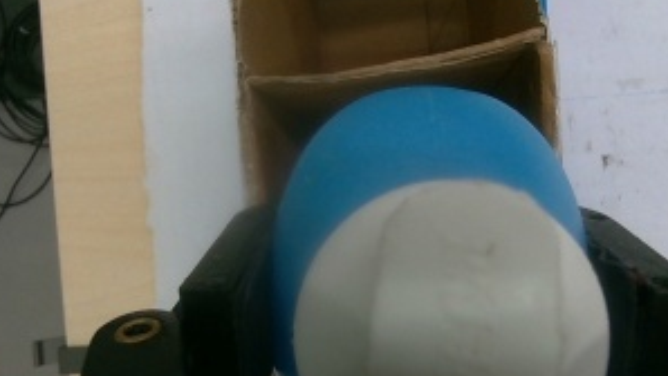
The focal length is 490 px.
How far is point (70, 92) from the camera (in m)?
0.364
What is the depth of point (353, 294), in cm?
6.0
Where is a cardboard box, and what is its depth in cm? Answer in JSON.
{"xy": [370, 12], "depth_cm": 31.4}
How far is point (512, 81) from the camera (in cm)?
17.6
